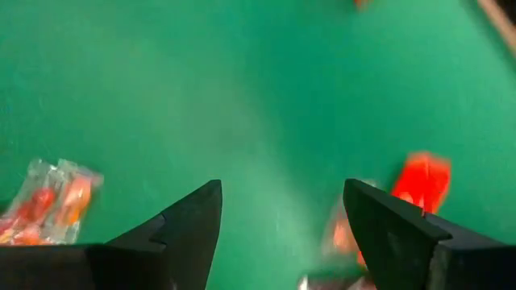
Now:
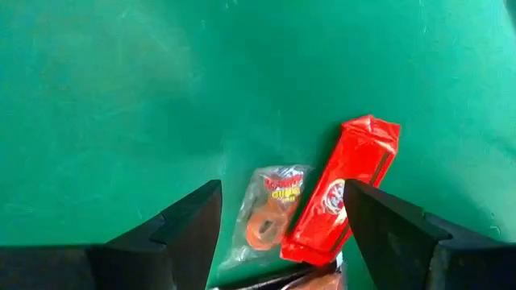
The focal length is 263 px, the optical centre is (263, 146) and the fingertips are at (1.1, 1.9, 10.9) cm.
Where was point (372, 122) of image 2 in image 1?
[427, 156]
